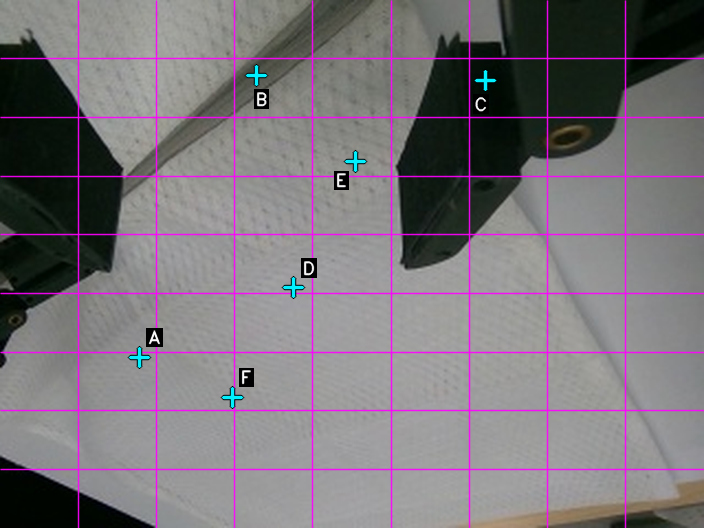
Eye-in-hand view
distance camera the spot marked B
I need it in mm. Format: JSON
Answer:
{"answer_mm": 172}
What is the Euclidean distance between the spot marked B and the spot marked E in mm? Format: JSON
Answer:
{"answer_mm": 50}
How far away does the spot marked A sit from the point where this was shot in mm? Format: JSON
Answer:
{"answer_mm": 285}
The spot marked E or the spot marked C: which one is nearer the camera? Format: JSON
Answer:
{"answer": "spot marked C"}
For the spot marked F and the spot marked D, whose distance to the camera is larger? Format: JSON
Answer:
{"answer": "spot marked F"}
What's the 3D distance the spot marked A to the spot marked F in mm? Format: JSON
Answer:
{"answer_mm": 65}
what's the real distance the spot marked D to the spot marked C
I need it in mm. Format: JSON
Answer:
{"answer_mm": 179}
